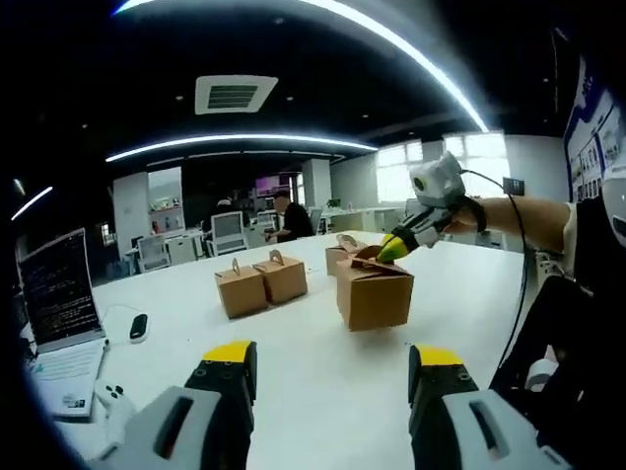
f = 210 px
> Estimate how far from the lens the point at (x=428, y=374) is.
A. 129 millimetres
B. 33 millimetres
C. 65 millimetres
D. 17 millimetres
C
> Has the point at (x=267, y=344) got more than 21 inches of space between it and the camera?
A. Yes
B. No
B
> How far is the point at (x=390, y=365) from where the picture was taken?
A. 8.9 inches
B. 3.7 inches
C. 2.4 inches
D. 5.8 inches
A
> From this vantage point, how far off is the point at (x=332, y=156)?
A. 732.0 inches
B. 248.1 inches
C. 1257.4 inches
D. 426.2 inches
B
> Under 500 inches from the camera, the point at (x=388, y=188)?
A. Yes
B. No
A
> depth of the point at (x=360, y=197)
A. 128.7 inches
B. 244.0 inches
B
